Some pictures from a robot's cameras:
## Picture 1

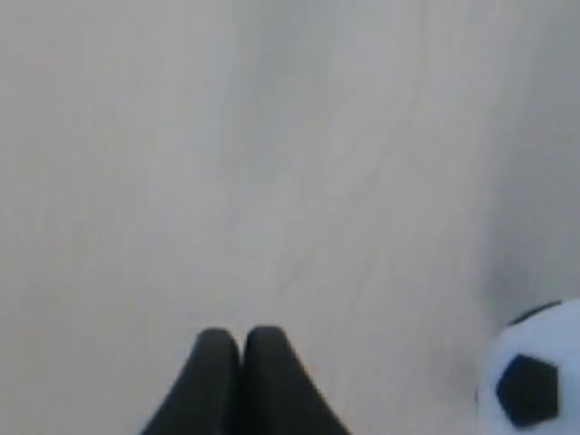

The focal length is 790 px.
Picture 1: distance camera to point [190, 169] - 13.4 cm.
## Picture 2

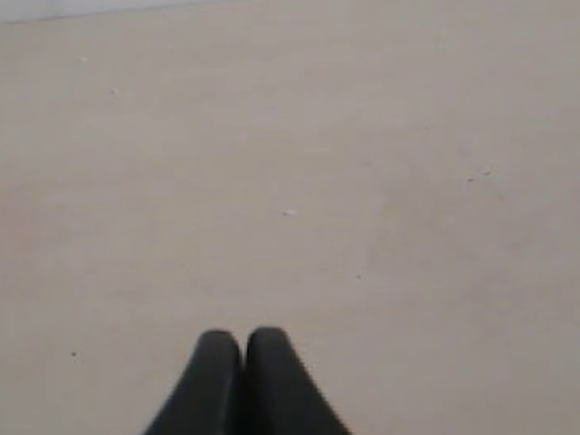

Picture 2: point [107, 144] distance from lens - 49.8 cm.
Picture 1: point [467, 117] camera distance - 14.2 cm.
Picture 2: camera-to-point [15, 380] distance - 34.9 cm.
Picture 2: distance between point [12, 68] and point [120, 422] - 35.3 cm.
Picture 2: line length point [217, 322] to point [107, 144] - 17.7 cm.
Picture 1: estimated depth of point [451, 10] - 13.9 cm.
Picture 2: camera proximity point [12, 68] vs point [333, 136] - Point [333, 136].
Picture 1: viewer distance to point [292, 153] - 13.7 cm.
